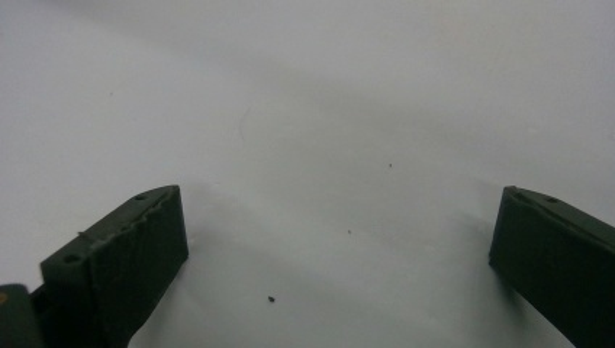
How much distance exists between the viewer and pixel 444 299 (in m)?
0.092

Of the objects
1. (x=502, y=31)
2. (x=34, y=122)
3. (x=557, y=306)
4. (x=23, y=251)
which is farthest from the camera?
(x=502, y=31)

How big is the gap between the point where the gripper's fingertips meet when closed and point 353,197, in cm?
0.9

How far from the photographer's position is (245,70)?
130 mm

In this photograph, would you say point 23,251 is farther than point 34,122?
No

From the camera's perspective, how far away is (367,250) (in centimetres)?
9.8

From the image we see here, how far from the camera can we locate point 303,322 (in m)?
0.089

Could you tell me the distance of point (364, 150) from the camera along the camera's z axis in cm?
11.4

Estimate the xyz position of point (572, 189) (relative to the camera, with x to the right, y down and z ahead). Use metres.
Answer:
(0.092, 0.005, 0.108)

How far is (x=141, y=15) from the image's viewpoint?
14.6cm

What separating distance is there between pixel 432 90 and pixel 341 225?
0.069 meters

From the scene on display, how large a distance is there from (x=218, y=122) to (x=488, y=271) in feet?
0.343

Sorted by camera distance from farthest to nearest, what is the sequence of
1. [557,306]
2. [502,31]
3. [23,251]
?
1. [502,31]
2. [23,251]
3. [557,306]

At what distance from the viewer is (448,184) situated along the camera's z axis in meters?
0.108

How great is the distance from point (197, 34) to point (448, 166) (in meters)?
0.119

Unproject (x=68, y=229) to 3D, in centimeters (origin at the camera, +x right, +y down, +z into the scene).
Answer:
(-7.7, 1.8, 10.1)

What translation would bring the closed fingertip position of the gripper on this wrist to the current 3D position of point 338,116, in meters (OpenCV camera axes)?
(0.003, -0.030, 0.008)

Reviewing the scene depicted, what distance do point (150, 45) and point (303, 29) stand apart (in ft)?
0.223

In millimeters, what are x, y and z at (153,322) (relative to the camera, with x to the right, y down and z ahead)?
(-44, 42, 89)

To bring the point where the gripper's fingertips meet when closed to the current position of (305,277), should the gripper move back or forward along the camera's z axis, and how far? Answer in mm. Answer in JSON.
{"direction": "back", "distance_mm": 18}

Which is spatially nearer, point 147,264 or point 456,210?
point 147,264

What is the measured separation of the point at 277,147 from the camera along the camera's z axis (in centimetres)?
11.4

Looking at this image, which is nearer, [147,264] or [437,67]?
[147,264]

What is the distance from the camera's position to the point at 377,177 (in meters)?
0.109

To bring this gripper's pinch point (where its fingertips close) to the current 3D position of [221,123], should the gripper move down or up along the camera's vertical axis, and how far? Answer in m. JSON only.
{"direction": "up", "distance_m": 0.027}

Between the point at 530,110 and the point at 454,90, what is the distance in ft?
0.096
